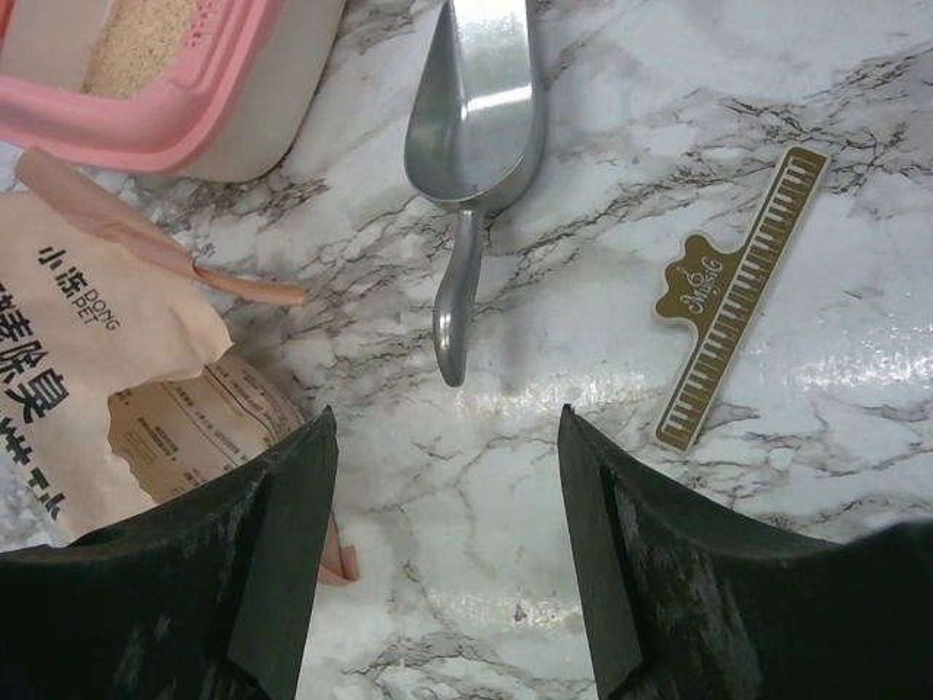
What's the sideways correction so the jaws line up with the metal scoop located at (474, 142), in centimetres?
right by 1.0 centimetres
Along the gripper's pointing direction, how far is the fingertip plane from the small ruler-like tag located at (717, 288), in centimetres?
10.8 centimetres
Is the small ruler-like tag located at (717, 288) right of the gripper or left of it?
right
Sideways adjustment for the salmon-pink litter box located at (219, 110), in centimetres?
left by 14.4 centimetres
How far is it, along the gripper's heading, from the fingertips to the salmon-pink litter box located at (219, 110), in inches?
10.0 inches
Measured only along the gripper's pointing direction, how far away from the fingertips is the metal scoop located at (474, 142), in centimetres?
24.2 centimetres
